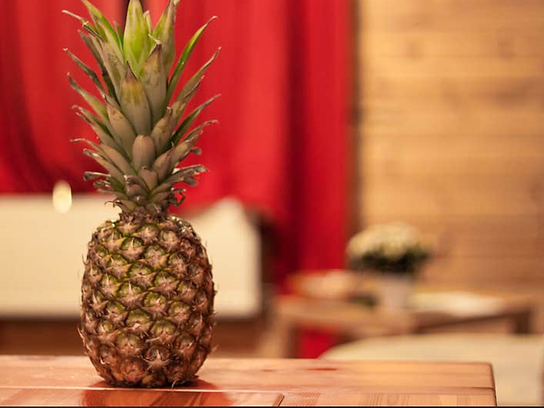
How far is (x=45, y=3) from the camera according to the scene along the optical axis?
4.12 metres

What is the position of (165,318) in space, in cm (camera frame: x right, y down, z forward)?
(-10, 11, 92)

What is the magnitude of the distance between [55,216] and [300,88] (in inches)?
46.7

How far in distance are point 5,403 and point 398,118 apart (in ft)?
11.0

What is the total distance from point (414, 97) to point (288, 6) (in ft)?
2.18

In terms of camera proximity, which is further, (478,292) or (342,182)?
(342,182)

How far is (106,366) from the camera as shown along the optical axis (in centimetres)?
93

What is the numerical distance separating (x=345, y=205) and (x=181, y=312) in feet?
10.4

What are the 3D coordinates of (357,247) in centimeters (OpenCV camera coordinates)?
(27, 14, 299)

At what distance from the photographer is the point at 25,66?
4157mm

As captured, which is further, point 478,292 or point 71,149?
point 71,149

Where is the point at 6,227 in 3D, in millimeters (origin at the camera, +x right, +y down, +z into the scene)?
(-1133, 100, 4006)

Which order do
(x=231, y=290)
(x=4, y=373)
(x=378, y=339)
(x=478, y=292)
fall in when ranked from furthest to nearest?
1. (x=231, y=290)
2. (x=478, y=292)
3. (x=378, y=339)
4. (x=4, y=373)

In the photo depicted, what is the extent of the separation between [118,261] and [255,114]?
312cm

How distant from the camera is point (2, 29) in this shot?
13.7 ft

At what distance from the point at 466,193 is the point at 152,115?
3237mm

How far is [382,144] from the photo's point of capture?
4.08m

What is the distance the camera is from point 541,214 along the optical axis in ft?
13.2

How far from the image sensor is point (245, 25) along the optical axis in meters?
4.03

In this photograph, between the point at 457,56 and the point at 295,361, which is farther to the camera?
the point at 457,56

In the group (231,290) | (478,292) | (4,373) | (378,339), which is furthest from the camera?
(231,290)

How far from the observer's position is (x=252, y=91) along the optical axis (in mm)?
4025

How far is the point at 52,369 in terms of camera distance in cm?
104
